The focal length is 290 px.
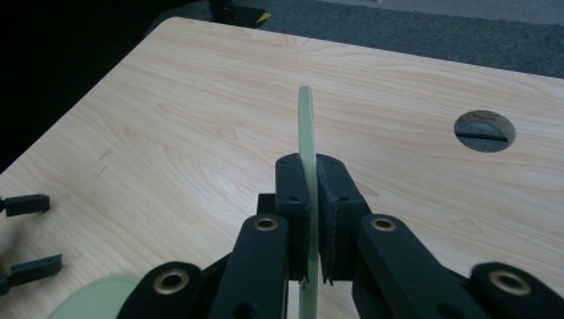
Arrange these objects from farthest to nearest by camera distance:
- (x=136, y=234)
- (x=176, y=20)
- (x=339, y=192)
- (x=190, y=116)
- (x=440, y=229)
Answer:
(x=176, y=20), (x=190, y=116), (x=136, y=234), (x=440, y=229), (x=339, y=192)

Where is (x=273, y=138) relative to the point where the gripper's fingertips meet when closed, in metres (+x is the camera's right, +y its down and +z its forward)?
(-0.018, -0.030, 0.218)

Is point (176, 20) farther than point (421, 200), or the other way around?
point (176, 20)

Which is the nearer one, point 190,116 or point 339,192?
point 339,192

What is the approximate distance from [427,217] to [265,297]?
233mm

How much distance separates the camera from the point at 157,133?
382mm

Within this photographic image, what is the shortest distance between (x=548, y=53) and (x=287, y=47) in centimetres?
106.9

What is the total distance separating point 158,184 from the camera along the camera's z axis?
33.6 centimetres

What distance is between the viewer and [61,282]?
11.79 inches

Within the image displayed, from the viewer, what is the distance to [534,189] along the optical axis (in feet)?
0.77

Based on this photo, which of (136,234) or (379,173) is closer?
(379,173)

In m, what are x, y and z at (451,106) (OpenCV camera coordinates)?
(0.174, -0.054, 0.295)

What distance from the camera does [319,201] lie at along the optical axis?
9.2 centimetres

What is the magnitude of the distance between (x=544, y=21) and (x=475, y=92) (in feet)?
3.75

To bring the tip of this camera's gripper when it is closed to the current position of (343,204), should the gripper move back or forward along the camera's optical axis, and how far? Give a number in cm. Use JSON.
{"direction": "back", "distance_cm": 3.5}

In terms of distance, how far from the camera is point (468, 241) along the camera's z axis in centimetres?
22.7

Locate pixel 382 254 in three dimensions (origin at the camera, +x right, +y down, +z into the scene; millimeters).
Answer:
(21, 20, 60)

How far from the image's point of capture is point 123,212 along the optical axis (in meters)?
0.33

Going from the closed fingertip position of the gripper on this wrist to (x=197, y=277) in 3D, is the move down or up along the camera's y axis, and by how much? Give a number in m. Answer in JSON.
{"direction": "down", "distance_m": 0.017}

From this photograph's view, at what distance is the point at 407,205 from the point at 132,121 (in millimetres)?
370

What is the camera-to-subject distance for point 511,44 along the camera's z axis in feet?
3.37

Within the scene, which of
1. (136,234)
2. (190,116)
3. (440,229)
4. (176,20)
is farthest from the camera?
(176,20)

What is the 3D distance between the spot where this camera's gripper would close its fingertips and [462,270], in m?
0.18

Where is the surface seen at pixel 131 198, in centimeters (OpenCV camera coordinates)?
(-17.5, 4.6, 33.5)

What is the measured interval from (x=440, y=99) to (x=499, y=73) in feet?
0.22

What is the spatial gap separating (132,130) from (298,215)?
1.270 feet

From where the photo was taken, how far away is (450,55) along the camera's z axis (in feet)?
3.51
